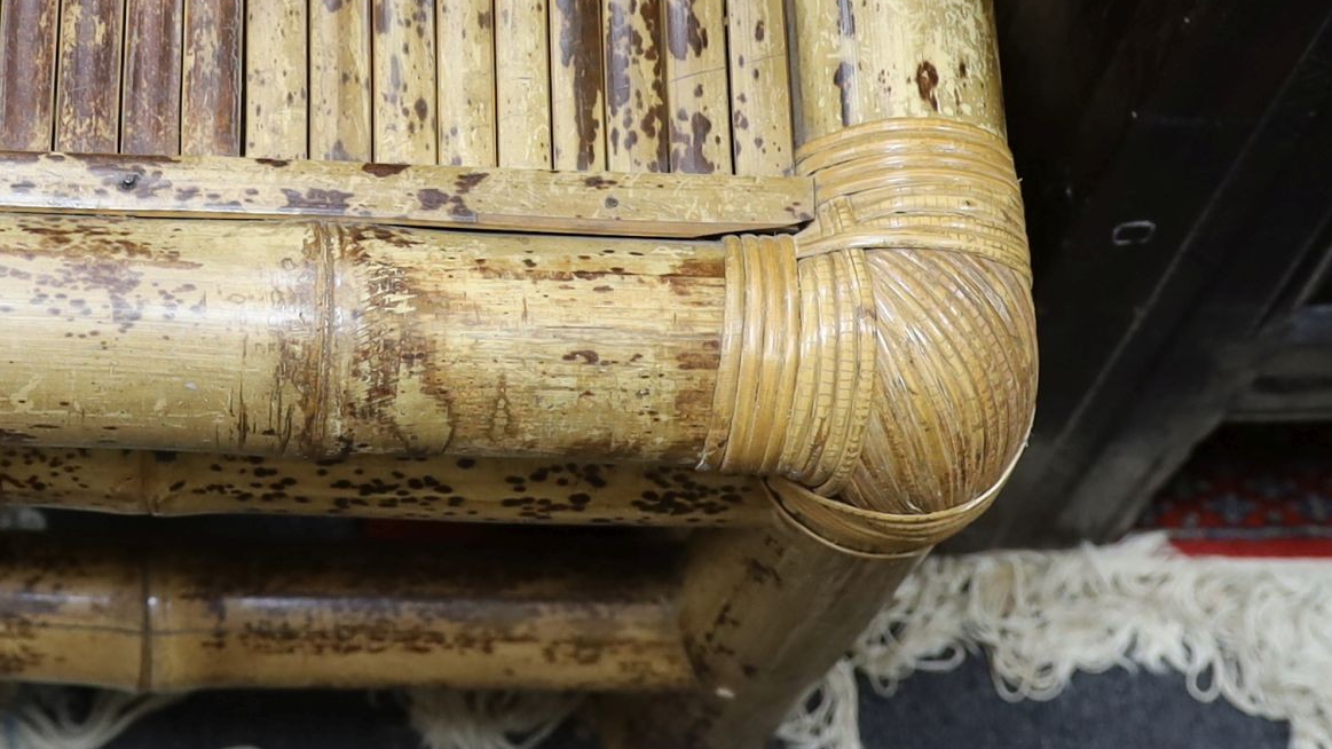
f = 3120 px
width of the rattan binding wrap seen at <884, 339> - 7.7 centimetres.
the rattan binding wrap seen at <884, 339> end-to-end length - 11.0 centimetres.
